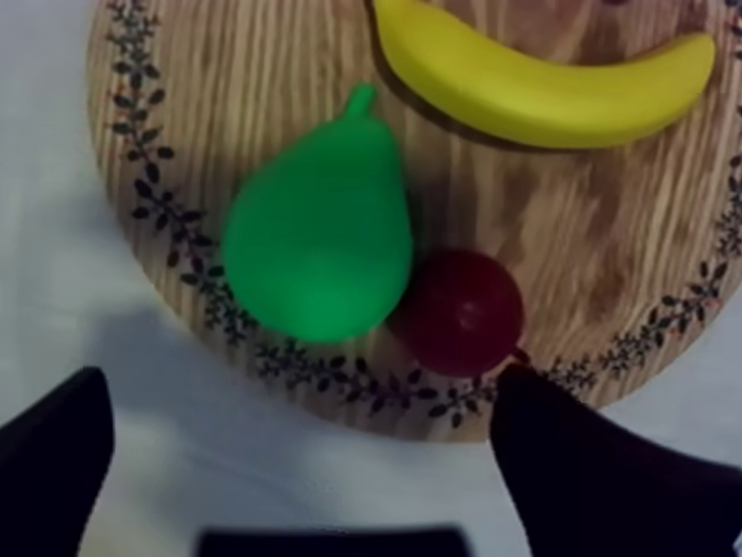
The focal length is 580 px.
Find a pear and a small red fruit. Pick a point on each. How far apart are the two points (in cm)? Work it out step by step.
Pear: pixel (319, 237), depth: about 18.9 cm
Small red fruit: pixel (459, 308), depth: about 20.7 cm
Gap in the image plane: about 5.9 cm
Depth gap = 20.7 - 18.9 = 1.8 cm
Distance = sqrt(gap in the image plane^2 + depth gap^2) = sqrt(5.9^2 + 1.8^2) = 6.2 cm
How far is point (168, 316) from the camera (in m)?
0.265
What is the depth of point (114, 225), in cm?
25.5
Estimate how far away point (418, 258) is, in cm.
24.6
